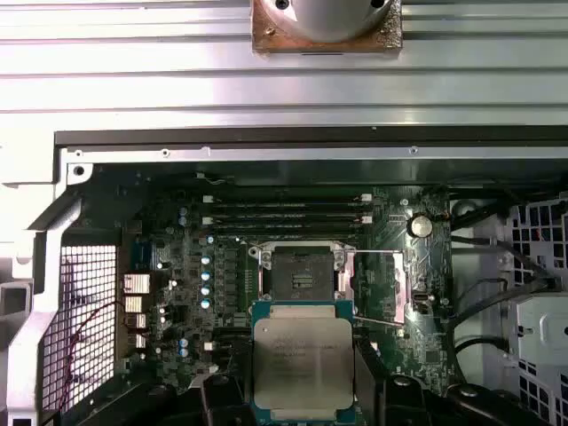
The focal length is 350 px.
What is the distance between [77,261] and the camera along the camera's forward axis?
250 mm

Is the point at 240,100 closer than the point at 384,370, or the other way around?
the point at 384,370

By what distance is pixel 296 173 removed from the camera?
0.292 m

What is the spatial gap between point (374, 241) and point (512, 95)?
209 mm

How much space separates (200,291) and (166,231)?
0.067 meters

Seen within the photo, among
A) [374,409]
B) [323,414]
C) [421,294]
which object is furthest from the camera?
[421,294]

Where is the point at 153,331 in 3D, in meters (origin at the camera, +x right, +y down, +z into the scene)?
(-0.123, 0.109, 0.334)

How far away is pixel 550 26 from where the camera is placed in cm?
35.9

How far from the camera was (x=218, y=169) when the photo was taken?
28.1 cm

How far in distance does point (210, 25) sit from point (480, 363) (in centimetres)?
43.9

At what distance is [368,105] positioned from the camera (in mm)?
359

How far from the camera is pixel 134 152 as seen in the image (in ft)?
0.645

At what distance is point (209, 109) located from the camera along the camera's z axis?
0.363 meters

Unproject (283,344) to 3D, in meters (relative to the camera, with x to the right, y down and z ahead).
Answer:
(0.001, 0.055, 0.152)

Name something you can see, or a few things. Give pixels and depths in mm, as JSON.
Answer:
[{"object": "cpu", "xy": [303, 359], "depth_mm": 151}, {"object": "motherboard", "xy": [177, 293], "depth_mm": 338}]

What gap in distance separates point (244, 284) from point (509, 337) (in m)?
0.222

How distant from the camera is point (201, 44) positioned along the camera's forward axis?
0.367 m

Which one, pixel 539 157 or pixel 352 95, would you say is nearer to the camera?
pixel 539 157
